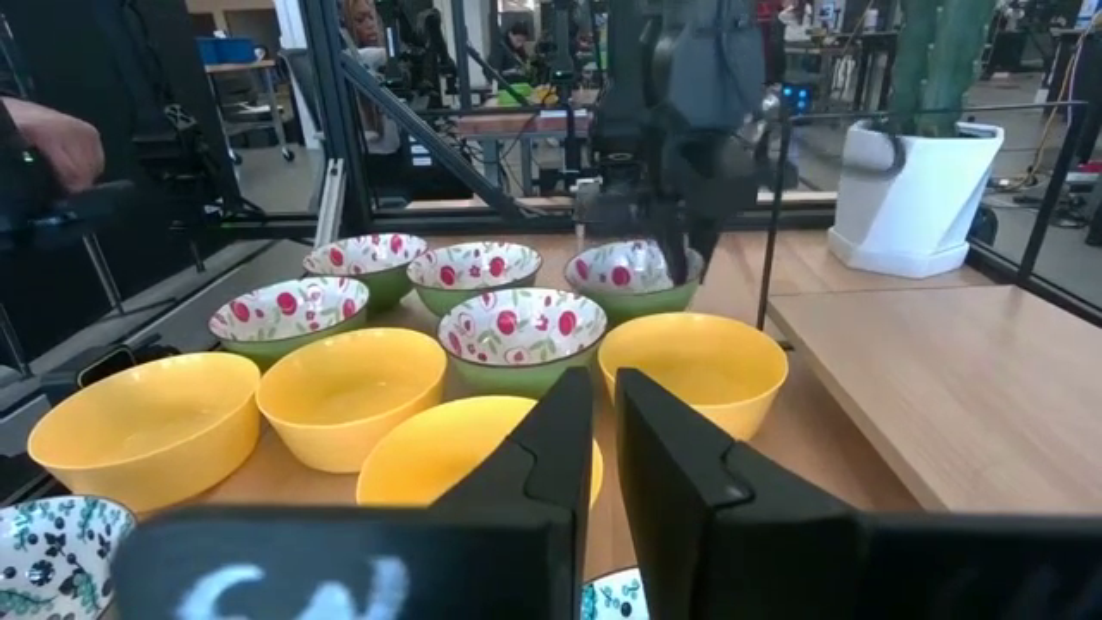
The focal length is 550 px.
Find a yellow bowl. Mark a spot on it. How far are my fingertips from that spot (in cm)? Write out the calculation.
Where the fingertips would meet: pixel (600, 400), depth ≈ 10.9 cm
Yellow bowl: pixel (346, 388), depth ≈ 41.6 cm
Forward = object depth - fingertip depth = 41.6 - 10.9 = 30.7 cm
Right of the fingertips ≈ -16.1 cm
Down from the fingertips ≈ 4.3 cm
Distance = sqrt(forward^2 + right^2 + down^2) = sqrt(30.7^2 + (-16.1)^2 + 4.3^2) = 34.9 cm
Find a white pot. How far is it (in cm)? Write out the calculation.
Pixel: (904, 214)
Opposite edges: (899, 274), (924, 139)
Apparent size = sqrt((924 - 899)^2 + (274 - 139)^2) = 137 px
Actual size ≈ 13.8 cm
Depth = focal length * actual size / apparent size = 550 * 13.8 / 137 = 55.4 cm
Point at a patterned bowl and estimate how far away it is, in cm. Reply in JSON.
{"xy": [519, 334], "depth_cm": 44.2}
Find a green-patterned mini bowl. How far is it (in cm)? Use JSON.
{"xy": [457, 272], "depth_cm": 54.7}
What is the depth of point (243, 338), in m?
0.451
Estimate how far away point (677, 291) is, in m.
0.457
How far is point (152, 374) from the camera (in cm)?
38.7
